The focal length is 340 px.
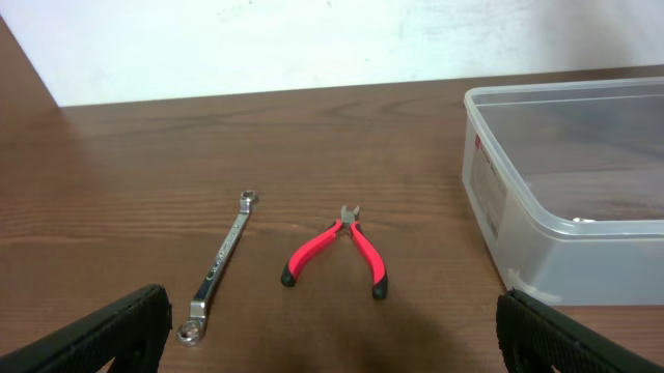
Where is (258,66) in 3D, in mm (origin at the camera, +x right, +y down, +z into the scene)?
(-130, -209, 580)

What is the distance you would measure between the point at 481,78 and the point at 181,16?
0.512 meters

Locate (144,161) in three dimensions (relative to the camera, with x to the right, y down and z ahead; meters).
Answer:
(-0.261, -0.036, 0.461)

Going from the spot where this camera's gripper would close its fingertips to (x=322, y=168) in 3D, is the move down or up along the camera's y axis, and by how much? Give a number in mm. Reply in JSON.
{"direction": "up", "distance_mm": 57}

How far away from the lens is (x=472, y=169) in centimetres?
31.6

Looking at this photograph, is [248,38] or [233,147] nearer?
[233,147]

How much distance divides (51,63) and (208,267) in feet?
1.788

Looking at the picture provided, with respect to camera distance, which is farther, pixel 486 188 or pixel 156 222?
pixel 156 222

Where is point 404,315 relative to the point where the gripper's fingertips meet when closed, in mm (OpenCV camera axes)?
(55, 65, 163)

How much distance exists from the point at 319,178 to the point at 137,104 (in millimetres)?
430

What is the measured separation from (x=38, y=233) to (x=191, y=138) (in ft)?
0.704

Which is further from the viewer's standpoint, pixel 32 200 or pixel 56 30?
pixel 56 30

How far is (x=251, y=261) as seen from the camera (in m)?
0.310

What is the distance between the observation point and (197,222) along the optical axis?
35.5 cm

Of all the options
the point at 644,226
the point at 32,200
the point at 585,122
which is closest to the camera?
the point at 644,226

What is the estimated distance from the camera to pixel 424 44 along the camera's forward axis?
0.558m

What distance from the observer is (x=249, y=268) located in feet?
0.995

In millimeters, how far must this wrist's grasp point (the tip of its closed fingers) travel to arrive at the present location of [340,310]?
181

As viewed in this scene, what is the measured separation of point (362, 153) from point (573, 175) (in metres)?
0.237

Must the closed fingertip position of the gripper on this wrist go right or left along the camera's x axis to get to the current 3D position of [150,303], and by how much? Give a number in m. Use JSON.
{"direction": "left", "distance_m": 0.047}

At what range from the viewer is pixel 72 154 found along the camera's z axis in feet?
1.608

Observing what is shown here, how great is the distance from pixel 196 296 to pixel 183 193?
0.537 ft

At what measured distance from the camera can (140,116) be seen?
57.3cm

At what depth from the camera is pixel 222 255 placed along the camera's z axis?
30.8cm

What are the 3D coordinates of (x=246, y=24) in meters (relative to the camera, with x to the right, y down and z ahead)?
(-0.141, -0.262, 0.537)

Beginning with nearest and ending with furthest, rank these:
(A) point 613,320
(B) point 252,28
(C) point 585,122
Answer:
(A) point 613,320
(C) point 585,122
(B) point 252,28

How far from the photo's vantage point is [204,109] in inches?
22.62
